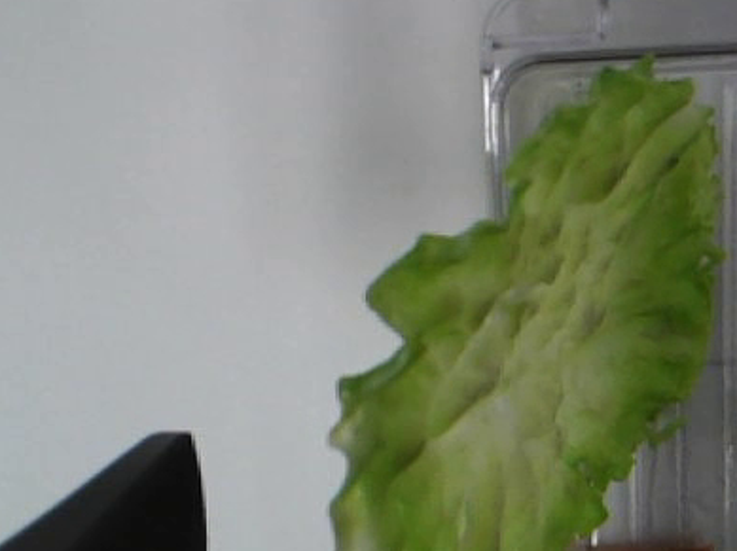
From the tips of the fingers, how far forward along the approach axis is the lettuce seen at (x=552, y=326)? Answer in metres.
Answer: 0.049
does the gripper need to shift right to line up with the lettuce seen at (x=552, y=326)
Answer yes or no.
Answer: Yes.
